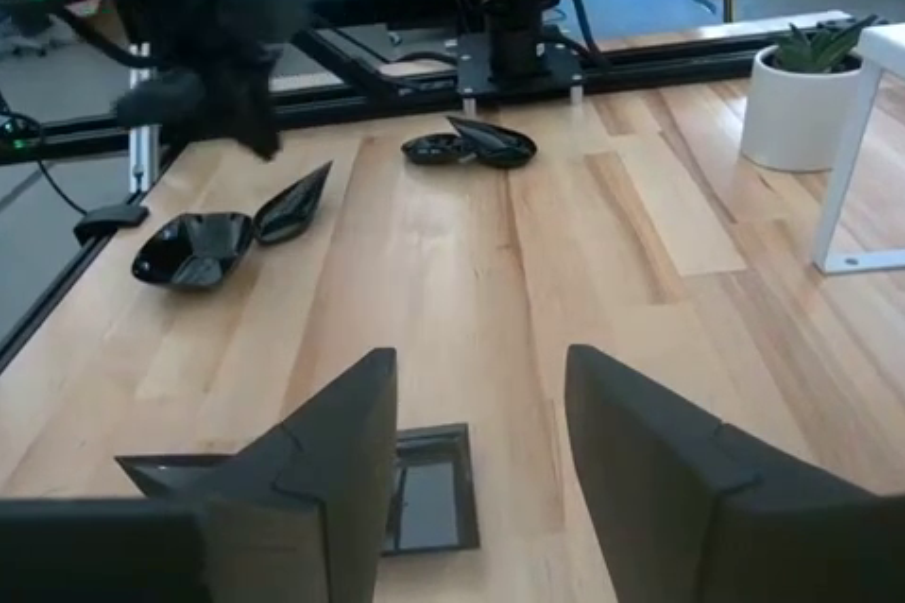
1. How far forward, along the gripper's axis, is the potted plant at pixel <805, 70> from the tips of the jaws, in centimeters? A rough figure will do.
36 centimeters
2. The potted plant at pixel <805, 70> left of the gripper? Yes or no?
no
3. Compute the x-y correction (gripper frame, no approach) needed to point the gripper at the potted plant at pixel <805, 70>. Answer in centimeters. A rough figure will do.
26 centimeters right, then 3 centimeters up
